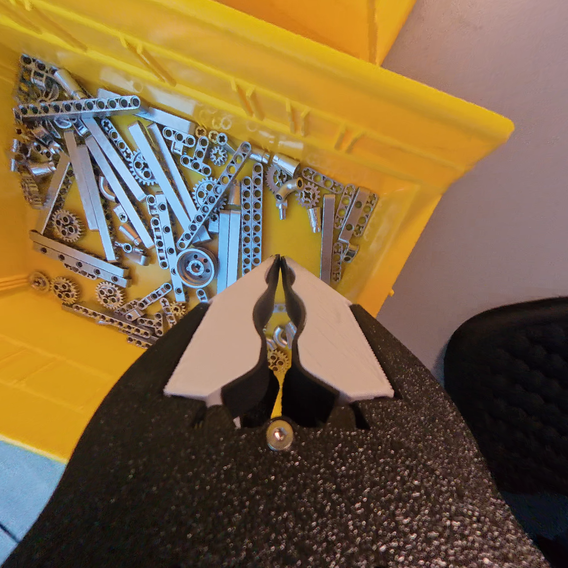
**Which one is deeper in the image, the wheel at 196,266 or the spot at 285,277?
A. the spot at 285,277 B. the wheel at 196,266**
B.

**closer to camera: the yellow bin at 353,129 or the spot at 285,170?
A. the yellow bin at 353,129 B. the spot at 285,170**
A.

**Estimate the camera's range to the spot at 345,261.
A. 0.367 m B. 0.525 m C. 0.256 m D. 0.179 m**
D.

**How far is the spot at 193,11 from me, looking through this camera?
A. 0.121 m B. 0.068 m**
B.

**Need depth of the spot at 514,388 from the camera.
A. 0.312 m B. 0.180 m**
B.

